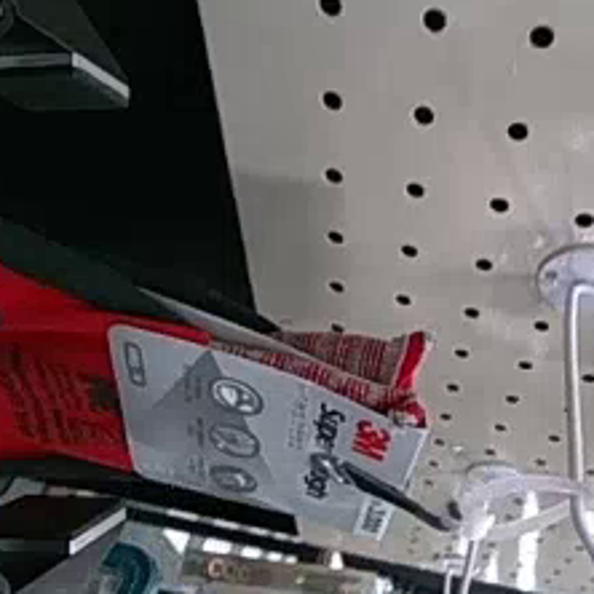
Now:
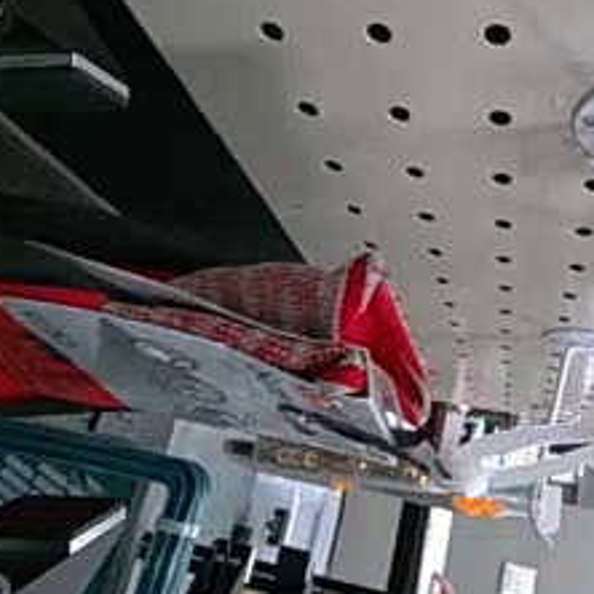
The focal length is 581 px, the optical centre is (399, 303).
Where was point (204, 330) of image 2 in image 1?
[296, 369]
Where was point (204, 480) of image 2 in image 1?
[155, 569]
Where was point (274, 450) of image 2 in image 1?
[207, 562]
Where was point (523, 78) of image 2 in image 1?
[508, 238]
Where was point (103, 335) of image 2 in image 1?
[188, 373]
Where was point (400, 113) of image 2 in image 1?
[409, 250]
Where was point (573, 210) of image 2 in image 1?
[521, 345]
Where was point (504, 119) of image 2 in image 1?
[487, 265]
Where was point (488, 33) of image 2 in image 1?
[492, 203]
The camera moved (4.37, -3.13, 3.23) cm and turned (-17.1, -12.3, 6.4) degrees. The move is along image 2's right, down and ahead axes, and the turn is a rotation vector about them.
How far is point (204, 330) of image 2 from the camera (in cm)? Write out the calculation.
Same point in image 1: (296, 369)
Lens distortion: small
Corrected for the turn = (296, 369) rotated by (17.1, 12.3, -6.4) degrees = (420, 198)
Parallax in x = 420 - 204 = 216 px
Pixels from centre = 420 - 399 = 21 px
Depth = (focal length × move right - pixels from centre × move ahead) / parallax = (581 × 4.37 - 21 × 3.23) / 216 = (2538.97 - 67.83) / 216 = 2471.14 / 216 = 11.4 cm
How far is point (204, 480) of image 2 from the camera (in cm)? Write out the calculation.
Same point in image 1: (155, 569)
Lens distortion: small
Corrected for the turn = (155, 569) rotated by (17.1, 12.3, -6.4) degrees = (323, 386)
Parallax in x = 323 - 204 = 119 px
Pixels from centre = 323 - 399 = -76 px
Depth = (focal length × move right - pixels from centre × move ahead) / parallax = (581 × 4.37 - (-76) × 3.23) / 119 = (2538.97 - (-245.48)) / 119 = 2784.45 / 119 = 23.4 cm
